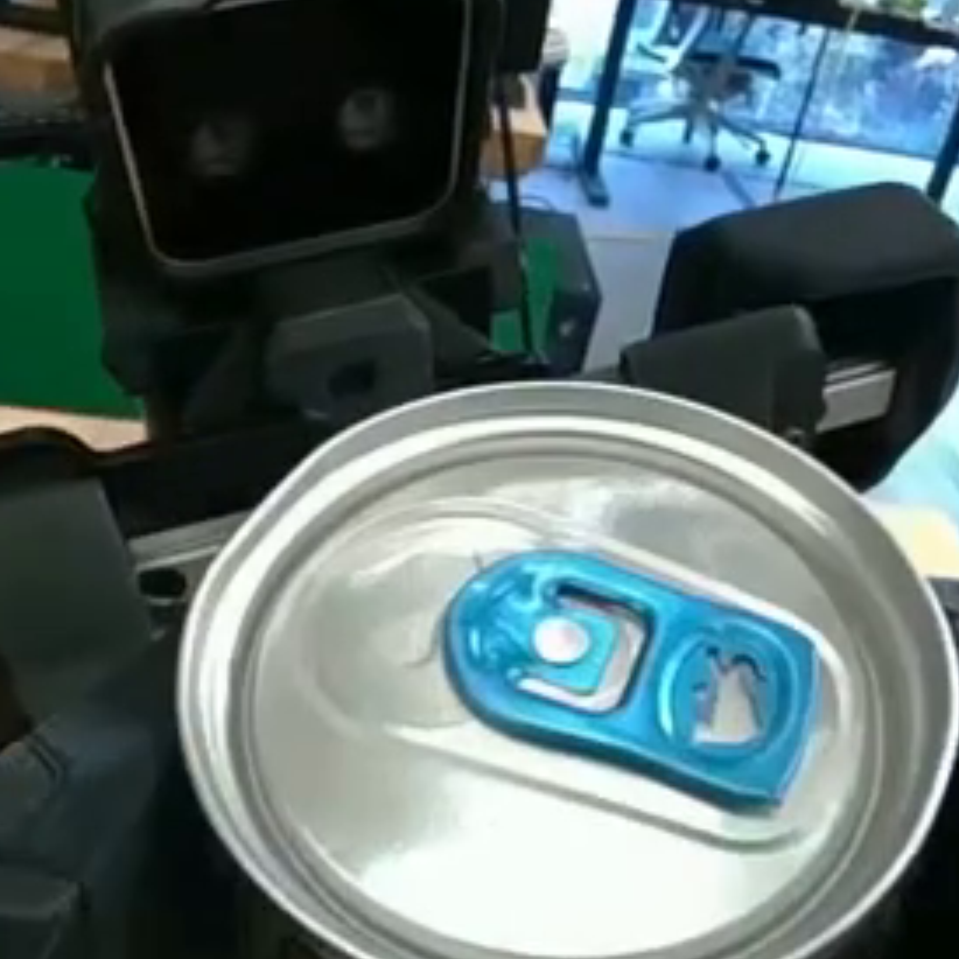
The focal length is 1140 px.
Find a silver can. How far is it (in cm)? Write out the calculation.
Pixel: (572, 652)
Opposite edges: (183, 743), (953, 743)
Size in the image = 953 − 183 = 770 px
Real size ≈ 5.0 cm
Distance from the camera = focal length × real size / size in the image = 1140 × 5.0 / 770 = 7.4 cm
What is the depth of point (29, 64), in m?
1.396
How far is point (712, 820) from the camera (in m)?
0.068
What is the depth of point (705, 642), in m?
0.076
